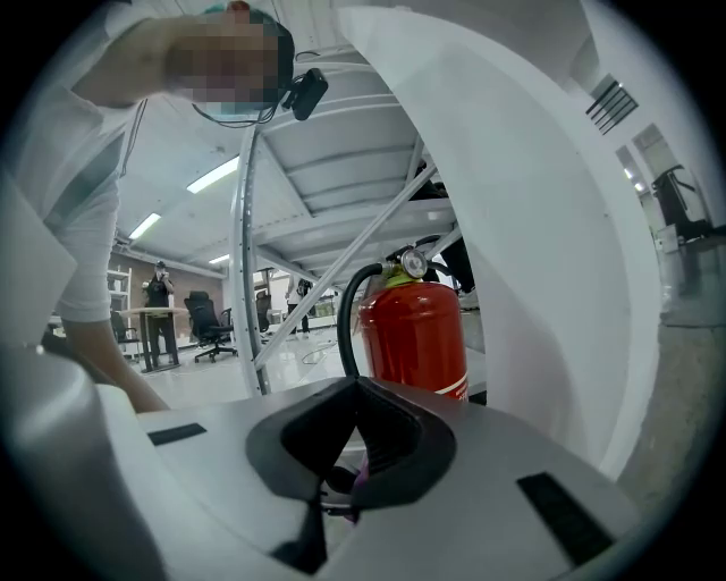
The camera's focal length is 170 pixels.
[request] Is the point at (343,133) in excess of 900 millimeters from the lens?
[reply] No.
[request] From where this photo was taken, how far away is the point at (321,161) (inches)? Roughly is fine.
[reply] 23 inches.
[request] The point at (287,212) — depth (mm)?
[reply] 3522 millimeters.
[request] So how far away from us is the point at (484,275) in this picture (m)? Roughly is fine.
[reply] 0.22 meters.
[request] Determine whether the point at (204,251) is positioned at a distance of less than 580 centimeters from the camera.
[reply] Yes.
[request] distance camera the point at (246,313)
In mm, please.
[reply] 303 millimeters.
